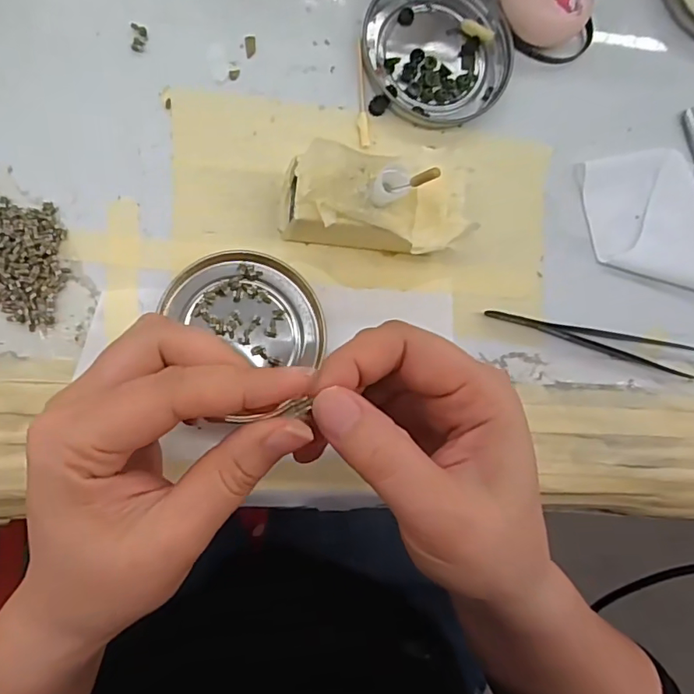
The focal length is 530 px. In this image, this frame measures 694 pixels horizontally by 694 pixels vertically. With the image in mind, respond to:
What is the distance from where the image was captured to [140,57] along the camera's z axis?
10.02 inches

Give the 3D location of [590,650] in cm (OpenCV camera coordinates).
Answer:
(10.8, 13.8, 24.9)

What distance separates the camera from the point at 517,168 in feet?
0.987

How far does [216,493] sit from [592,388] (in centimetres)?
21.8

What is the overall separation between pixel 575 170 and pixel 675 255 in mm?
73

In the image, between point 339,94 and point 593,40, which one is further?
point 593,40

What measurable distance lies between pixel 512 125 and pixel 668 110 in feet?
0.304

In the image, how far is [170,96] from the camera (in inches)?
10.09

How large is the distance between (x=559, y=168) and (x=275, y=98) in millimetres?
157

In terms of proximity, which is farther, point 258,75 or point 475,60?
point 475,60

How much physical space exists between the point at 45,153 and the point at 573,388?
0.290 meters

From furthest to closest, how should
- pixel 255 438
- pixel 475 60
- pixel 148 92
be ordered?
pixel 475 60
pixel 148 92
pixel 255 438

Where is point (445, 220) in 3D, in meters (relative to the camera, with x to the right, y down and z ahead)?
(0.042, -0.056, 0.249)

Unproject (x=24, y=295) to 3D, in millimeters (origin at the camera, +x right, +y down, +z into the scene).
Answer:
(-148, -23, 226)

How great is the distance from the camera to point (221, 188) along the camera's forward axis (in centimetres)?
25.9

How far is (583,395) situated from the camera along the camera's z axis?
29.6cm

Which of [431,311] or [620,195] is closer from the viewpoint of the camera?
[431,311]

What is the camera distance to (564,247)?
0.305 meters

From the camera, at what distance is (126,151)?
250 mm

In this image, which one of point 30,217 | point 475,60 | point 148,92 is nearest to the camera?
point 30,217

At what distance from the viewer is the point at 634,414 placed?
30.2 centimetres

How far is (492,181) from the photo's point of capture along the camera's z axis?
29.4 centimetres

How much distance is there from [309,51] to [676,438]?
280 mm
